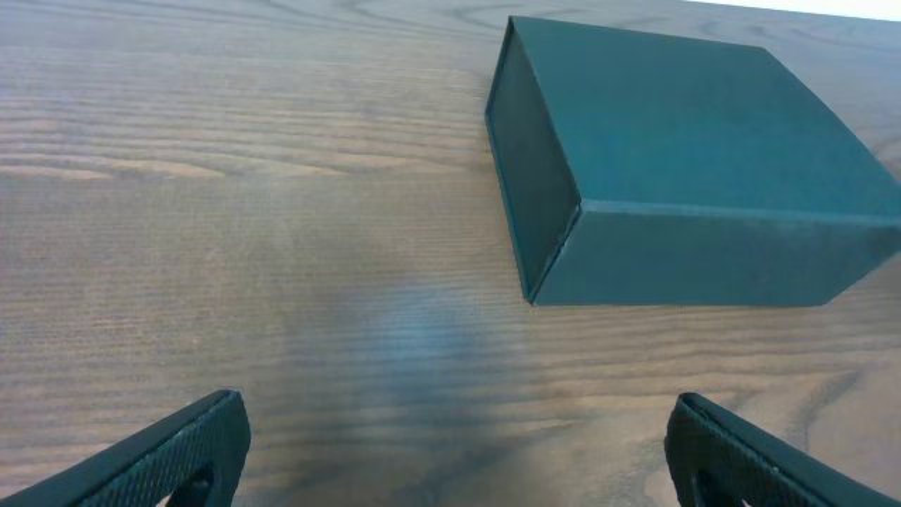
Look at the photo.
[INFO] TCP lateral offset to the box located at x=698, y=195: Right by 12 cm
